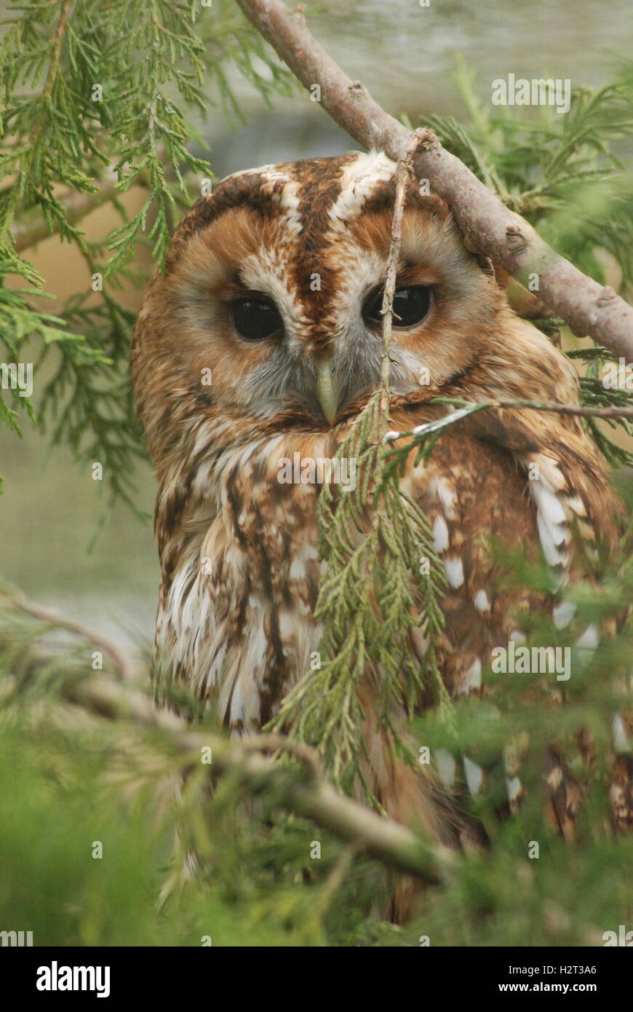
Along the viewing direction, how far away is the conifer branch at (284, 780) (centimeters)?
35.3 centimeters
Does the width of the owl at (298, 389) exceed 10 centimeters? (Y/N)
Y
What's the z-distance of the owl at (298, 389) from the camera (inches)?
20.6 inches
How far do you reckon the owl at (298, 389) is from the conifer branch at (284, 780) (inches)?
8.2 inches
